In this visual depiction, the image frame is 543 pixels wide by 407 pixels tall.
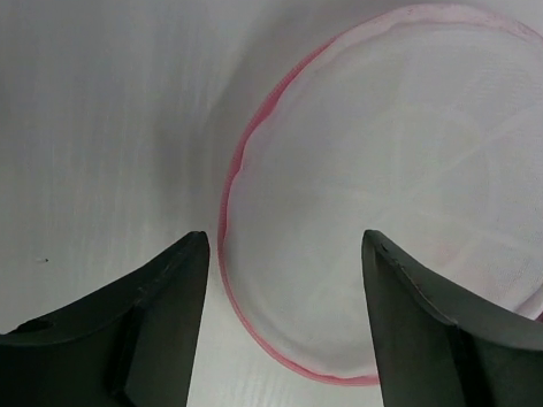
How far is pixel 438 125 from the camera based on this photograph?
0.581 feet

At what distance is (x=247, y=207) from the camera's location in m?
0.17

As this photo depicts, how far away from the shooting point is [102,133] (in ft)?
0.47

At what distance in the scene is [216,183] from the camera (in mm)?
163

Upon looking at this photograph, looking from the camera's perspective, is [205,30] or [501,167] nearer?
[205,30]

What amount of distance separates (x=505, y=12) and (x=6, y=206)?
199 millimetres

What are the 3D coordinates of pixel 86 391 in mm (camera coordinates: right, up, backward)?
(-25, -26, -63)

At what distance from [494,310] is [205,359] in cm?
13.2

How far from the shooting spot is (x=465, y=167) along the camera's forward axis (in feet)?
0.61

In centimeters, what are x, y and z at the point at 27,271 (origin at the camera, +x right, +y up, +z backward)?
(-8.2, -2.3, -15.2)

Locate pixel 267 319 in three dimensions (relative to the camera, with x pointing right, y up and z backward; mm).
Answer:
(-2, -48, -190)

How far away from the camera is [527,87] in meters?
0.18

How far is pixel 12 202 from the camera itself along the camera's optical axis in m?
0.14

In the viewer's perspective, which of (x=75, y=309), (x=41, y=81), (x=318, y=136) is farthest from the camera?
(x=318, y=136)

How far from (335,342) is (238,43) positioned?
136 millimetres

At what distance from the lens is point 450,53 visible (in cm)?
16.7

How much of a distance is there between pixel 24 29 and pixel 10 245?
6.8 cm

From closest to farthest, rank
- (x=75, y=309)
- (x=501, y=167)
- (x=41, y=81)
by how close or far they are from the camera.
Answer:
(x=75, y=309) → (x=41, y=81) → (x=501, y=167)

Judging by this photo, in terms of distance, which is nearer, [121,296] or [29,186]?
[121,296]

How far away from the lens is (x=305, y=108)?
0.16 metres

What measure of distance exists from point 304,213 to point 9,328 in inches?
4.42

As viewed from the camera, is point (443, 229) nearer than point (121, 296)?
No

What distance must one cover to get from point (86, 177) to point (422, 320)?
0.11 meters
